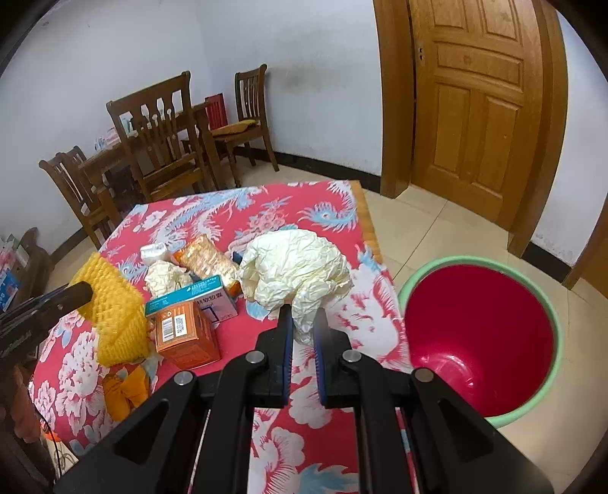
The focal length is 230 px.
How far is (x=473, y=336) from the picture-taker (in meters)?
0.330

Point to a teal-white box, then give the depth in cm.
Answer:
(193, 296), 19.9 cm

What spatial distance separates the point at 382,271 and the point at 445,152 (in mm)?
1345

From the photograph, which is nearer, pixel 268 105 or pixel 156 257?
pixel 156 257

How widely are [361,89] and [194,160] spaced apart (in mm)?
1011

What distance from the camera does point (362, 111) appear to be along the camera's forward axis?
115.5 cm

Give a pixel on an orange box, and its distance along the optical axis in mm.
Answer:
(186, 334), 167 mm

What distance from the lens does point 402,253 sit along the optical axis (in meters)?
1.033

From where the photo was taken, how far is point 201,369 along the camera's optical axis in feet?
0.630

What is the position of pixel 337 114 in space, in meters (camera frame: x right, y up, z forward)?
(0.224, 0.873, 1.291)

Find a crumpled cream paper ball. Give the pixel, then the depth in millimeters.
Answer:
(292,265), 109 millimeters

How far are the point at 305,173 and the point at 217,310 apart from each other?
5.555 feet

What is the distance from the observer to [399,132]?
3.662ft

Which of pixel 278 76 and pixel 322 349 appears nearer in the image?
pixel 322 349

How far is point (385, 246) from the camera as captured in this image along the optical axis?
1086 mm

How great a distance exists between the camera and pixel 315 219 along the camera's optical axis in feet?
1.149

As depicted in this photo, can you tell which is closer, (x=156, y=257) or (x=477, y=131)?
(x=156, y=257)

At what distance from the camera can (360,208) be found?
1.189 feet

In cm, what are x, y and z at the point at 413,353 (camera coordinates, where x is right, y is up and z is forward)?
(21.2, -19.3, 37.8)

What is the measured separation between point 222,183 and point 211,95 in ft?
4.970

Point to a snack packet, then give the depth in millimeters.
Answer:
(207, 258), 258 millimeters
